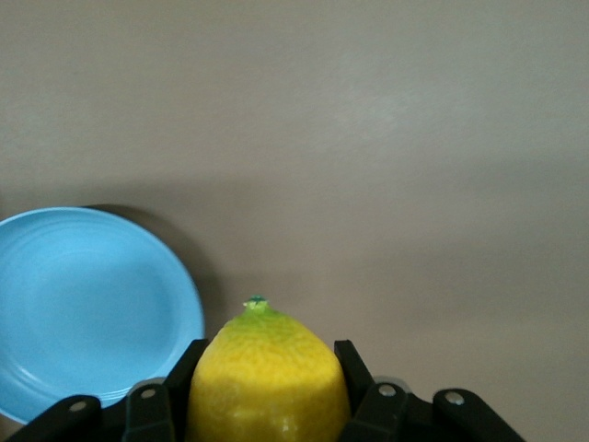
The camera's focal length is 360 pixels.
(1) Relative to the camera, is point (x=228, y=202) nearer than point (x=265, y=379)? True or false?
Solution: False.
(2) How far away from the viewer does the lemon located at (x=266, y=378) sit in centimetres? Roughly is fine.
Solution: Around 11cm.
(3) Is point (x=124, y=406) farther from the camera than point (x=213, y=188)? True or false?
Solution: False.
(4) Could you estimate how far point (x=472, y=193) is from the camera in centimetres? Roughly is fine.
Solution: Around 32cm.
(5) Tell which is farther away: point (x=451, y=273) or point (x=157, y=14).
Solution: Point (x=451, y=273).
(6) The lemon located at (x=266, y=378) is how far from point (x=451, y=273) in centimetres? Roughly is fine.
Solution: Around 27cm.
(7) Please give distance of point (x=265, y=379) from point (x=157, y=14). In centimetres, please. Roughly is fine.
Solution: Around 28cm.
